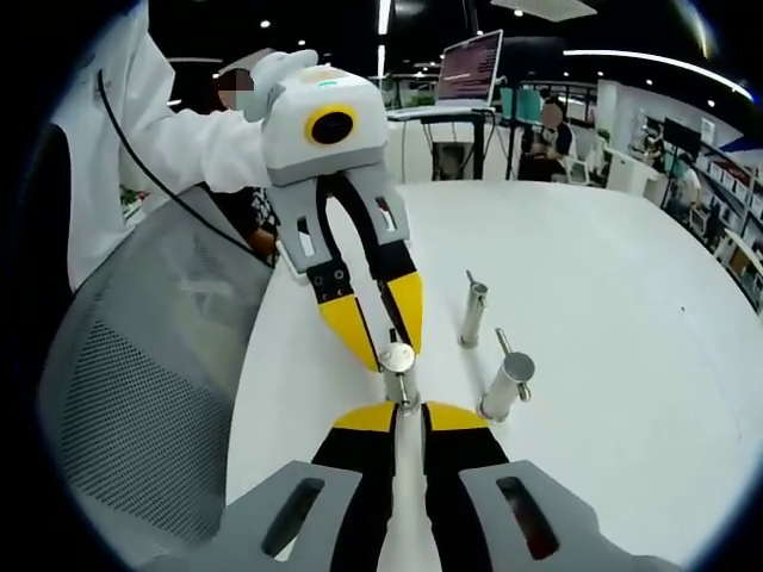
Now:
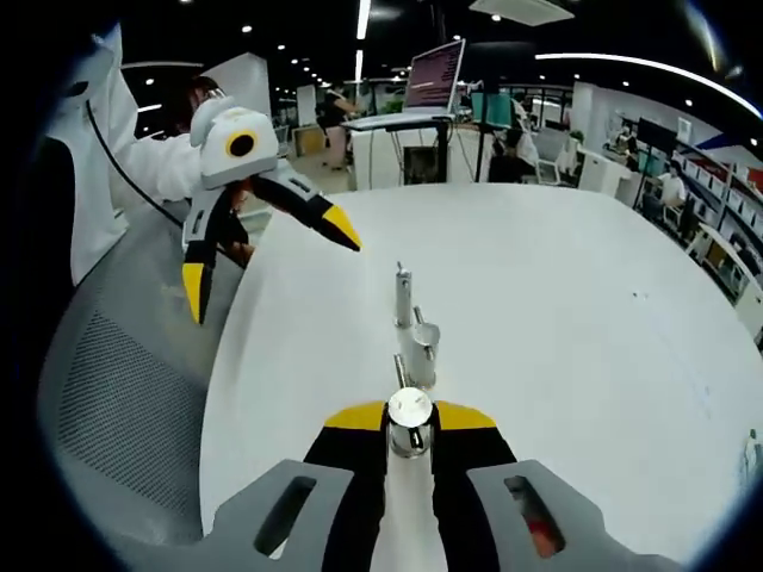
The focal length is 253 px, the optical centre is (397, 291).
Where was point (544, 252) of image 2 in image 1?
[597, 258]
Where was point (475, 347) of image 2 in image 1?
[544, 368]
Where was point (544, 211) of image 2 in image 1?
[589, 213]
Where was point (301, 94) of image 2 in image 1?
hidden
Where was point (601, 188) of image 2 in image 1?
[629, 190]
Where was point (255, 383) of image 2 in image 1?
[290, 409]
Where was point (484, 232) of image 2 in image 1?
[537, 235]
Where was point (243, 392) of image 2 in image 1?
[275, 420]
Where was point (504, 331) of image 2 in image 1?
[571, 349]
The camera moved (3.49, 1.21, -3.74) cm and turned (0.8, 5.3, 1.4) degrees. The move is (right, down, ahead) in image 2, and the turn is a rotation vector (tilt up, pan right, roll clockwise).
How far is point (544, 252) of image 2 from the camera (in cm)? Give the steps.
Match in image 1: (597, 258)
Lens distortion: too large to triangulate
Depth by eye ≈ 35.6 cm
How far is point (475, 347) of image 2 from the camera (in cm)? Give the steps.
Match in image 1: (544, 368)
Lens distortion: too large to triangulate
Depth by eye ≈ 23.0 cm
